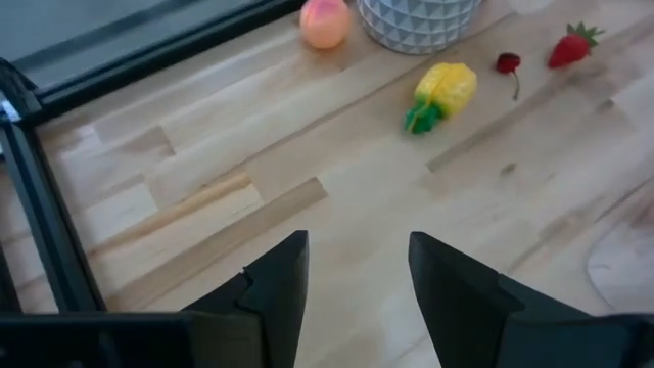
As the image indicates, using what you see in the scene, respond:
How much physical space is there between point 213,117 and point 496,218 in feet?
0.944

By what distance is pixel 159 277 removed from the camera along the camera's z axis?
0.903 feet

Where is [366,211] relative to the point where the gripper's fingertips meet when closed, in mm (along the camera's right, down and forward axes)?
(23, 3, 191)

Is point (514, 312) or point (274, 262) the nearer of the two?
point (514, 312)

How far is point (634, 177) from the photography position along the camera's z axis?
12.70 inches

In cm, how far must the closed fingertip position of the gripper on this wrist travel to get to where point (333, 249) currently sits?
18.2

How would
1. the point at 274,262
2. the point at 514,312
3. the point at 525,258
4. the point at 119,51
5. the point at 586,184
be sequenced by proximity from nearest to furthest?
the point at 514,312 < the point at 274,262 < the point at 525,258 < the point at 586,184 < the point at 119,51

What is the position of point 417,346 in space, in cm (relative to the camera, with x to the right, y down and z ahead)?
(7.0, 12.8, 26.4)

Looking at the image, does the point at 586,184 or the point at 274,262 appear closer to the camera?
the point at 274,262

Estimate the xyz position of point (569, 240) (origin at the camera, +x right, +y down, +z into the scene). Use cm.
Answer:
(21.9, 4.9, 29.8)

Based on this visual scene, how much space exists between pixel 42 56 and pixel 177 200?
22.8 centimetres

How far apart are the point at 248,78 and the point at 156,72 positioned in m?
0.096

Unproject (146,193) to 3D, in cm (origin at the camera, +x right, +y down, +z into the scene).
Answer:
(-16.7, 0.6, 29.9)

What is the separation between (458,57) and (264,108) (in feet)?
0.723

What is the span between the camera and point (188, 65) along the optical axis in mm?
348

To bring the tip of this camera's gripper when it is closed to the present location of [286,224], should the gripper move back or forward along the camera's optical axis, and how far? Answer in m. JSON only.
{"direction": "forward", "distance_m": 0.185}

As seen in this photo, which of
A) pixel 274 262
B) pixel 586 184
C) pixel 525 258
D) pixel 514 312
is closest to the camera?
pixel 514 312

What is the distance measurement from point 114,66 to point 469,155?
365 millimetres

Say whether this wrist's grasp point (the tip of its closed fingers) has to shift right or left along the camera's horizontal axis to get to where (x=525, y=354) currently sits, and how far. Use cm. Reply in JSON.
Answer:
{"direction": "right", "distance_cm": 2.1}

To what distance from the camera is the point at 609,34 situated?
0.385m

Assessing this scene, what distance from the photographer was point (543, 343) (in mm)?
49

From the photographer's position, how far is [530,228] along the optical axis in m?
0.301

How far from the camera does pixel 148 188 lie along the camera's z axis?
301 mm

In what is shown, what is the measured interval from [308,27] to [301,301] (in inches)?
12.40

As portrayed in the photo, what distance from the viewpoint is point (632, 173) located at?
0.324 m

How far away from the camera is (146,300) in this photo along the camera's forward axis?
269 millimetres
